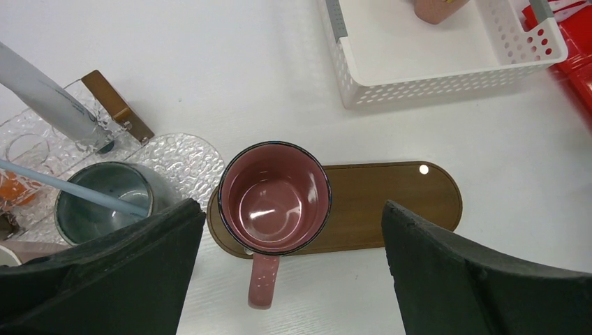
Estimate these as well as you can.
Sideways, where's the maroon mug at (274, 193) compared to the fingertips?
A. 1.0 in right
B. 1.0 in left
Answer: B. 1.0 in left
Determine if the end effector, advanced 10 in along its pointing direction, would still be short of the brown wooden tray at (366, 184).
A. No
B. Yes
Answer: A. No
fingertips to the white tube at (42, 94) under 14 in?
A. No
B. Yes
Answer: B. Yes
